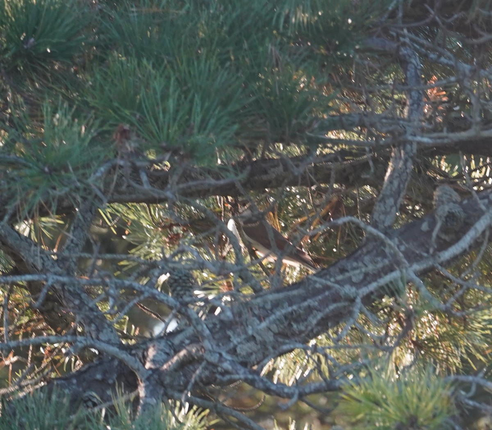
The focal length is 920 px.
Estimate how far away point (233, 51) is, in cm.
106.4
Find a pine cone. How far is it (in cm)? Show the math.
Location: (447, 209)
Opposite edges: (443, 185), (452, 232)
Size in pixels = sqrt((452 - 443)^2 + (232 - 185)^2) = 48 px
Physical size: about 6.0 cm
Distance = focal length * physical size / size in pixels = 920 * 6.0 / 48 = 115.0 cm
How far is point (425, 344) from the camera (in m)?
1.263
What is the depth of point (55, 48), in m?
1.005
